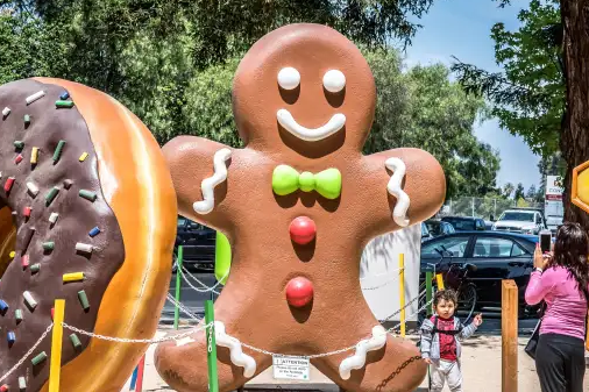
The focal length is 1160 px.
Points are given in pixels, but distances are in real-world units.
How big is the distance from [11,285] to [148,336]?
36.7 inches

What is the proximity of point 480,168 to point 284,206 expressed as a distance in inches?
2026

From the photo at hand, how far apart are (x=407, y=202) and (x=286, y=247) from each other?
45.5 inches

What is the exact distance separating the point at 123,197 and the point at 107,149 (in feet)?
1.14

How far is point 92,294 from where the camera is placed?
6901 mm

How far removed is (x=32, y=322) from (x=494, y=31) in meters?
21.8

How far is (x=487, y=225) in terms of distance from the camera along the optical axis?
151 ft

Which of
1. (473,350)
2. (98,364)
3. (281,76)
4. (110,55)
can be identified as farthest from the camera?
(110,55)

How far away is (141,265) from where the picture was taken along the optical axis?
6972mm

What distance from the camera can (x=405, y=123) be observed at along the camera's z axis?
46237 millimetres

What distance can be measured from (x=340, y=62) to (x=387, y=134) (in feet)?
117

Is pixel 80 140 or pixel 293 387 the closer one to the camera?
pixel 80 140

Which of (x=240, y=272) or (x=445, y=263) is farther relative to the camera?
(x=445, y=263)

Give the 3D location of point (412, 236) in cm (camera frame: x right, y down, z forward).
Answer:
(164, 57, 1606)

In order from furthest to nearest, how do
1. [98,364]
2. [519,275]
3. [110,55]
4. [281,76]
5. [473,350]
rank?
[110,55] → [519,275] → [473,350] → [281,76] → [98,364]

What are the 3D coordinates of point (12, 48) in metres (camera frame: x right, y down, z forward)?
(-7.21, -3.78, 29.45)

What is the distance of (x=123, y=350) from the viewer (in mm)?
6955

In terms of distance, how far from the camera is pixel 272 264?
10415mm

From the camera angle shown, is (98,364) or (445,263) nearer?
(98,364)

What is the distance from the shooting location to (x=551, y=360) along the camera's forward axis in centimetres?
738

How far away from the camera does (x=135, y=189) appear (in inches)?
279

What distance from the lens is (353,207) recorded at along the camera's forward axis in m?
10.5

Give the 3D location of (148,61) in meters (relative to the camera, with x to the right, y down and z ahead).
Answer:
(-4.06, -3.75, 32.15)
